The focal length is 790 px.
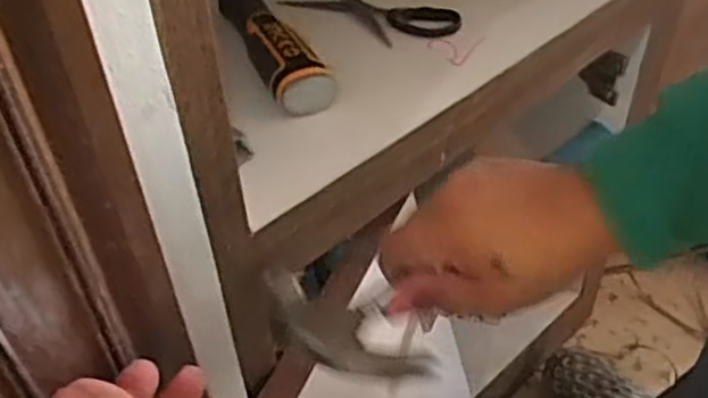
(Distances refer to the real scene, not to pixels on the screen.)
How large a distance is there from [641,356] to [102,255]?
798mm

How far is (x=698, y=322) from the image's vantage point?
974 mm

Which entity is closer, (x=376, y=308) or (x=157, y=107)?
(x=157, y=107)

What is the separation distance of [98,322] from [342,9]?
1.121 feet

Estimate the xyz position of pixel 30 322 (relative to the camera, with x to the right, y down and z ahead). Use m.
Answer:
(-0.114, 0.044, 0.290)

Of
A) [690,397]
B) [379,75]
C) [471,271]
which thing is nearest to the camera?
[471,271]

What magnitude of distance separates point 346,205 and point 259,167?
0.05m

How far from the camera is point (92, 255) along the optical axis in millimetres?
296

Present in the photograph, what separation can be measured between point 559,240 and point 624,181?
0.05 meters

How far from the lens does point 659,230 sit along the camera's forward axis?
0.40 meters

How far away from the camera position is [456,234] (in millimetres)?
408

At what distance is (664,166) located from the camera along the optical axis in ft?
1.29

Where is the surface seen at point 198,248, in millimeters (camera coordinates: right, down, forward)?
(-73, 23, 379)

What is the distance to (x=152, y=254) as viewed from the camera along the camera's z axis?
31.7 cm

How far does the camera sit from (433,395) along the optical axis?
2.577 ft

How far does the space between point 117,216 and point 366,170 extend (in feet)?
0.66

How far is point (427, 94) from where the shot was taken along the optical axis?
1.716 feet

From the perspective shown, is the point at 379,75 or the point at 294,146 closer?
the point at 294,146

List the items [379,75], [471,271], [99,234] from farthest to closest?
[379,75] > [471,271] > [99,234]

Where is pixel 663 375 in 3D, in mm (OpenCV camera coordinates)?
(374, 214, 918)

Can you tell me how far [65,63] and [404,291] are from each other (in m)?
0.23

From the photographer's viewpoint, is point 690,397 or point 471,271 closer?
point 471,271

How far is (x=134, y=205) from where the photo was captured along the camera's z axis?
0.30 m
